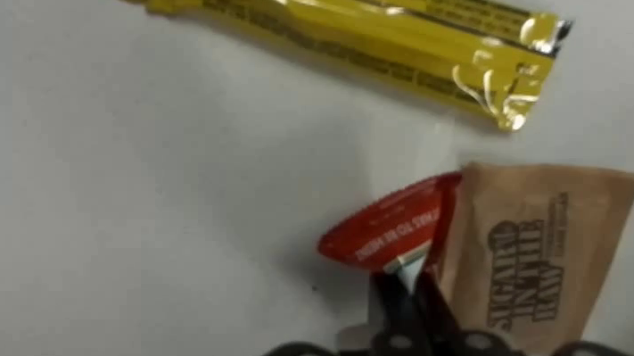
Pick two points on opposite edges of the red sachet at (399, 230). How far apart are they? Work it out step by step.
Physical size ≈ 1.5 cm
Endpoints: (380, 198), (413, 252)
Apparent size = √((413 - 380)² + (252 - 198)²) = 63 px
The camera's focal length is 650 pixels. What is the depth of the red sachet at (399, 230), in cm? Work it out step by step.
Depth = focal length · physical size / apparent size = 650 · 1.5 / 63 = 15.5 cm
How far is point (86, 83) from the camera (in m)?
0.157
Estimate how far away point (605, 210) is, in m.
0.182
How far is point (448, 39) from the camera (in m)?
0.151
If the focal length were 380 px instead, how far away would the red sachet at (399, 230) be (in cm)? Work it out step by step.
Depth = focal length · physical size / apparent size = 380 · 1.5 / 63 = 9.0 cm
